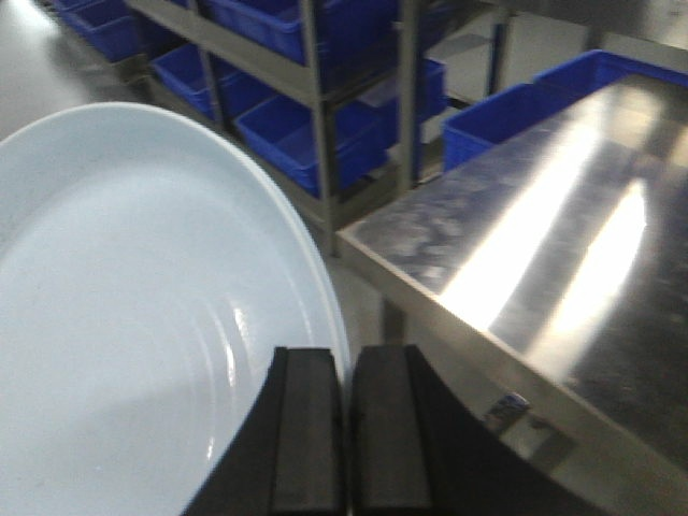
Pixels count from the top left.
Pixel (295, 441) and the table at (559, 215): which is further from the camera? The table at (559, 215)
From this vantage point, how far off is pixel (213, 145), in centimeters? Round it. 15 cm
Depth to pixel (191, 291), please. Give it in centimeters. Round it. 17 cm
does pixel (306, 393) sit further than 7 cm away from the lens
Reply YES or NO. YES
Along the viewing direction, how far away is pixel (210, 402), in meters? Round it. 0.16 m
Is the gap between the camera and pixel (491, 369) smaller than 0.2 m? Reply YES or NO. NO
